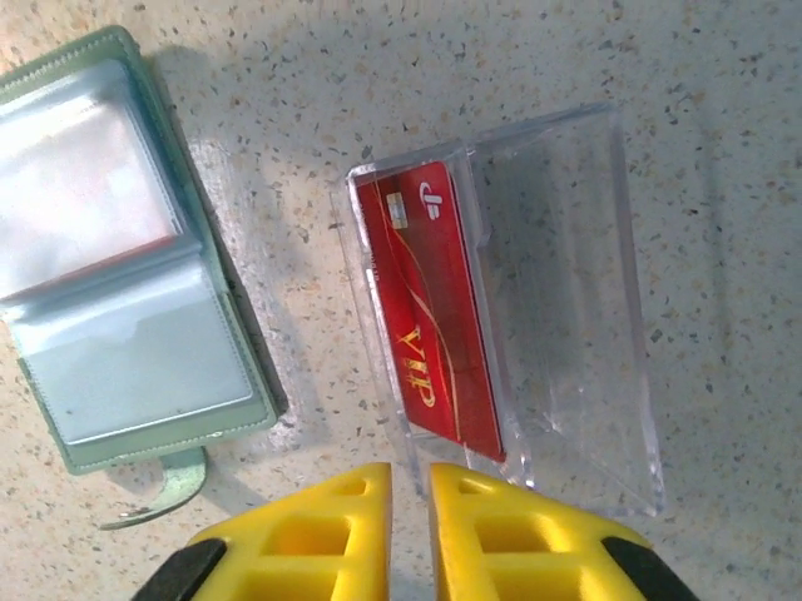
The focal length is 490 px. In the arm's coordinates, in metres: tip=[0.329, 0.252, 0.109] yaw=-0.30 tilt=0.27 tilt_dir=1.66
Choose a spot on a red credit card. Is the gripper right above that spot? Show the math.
Red credit card: pixel (432, 307)
Spot straight below the gripper: (430, 370)
Gap right in the image ≈ 0.001 m
Gap up in the image ≈ 0.021 m
Image right, in the arm's axes = (cos(yaw), sin(yaw)) = (cos(-0.30), sin(-0.30)) = (0.955, -0.296)
Image up, in the arm's axes = (-sin(yaw), cos(yaw)) = (0.296, 0.955)
Move = gap right × image right + gap up × image up = 0.001 × (0.955, -0.296) + 0.021 × (0.296, 0.955) = (0.007, 0.020) m
Goal = tip + move = (0.329, 0.252) + (0.007, 0.020) = (0.336, 0.272) m
Distance to move = √(0.007² + 0.020²) = 0.021 m
Lined up (within 0.02 m)? 0.021 ≥ 0.02, so no
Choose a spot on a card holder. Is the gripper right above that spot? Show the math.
Card holder: pixel (125, 251)
Spot straight below the gripper: (430, 370)
Gap right in the image ≈ -0.116 m
Gap up in the image ≈ 0.036 m
Image right, in the arm's axes = (cos(yaw), sin(yaw)) = (cos(-0.30), sin(-0.30)) = (0.955, -0.296)
Image up, in the arm's axes = (-sin(yaw), cos(yaw)) = (0.296, 0.955)
Move = gap right × image right + gap up × image up = -0.116 × (0.955, -0.296) + 0.036 × (0.296, 0.955) = (-0.100, 0.069) m
Goal = tip + move = (0.329, 0.252) + (-0.100, 0.069) = (0.229, 0.321) m
Distance to move = √((-0.100)² + 0.069²) = 0.121 m
Lined up (within 0.02 m)? 0.121 ≥ 0.02, so no
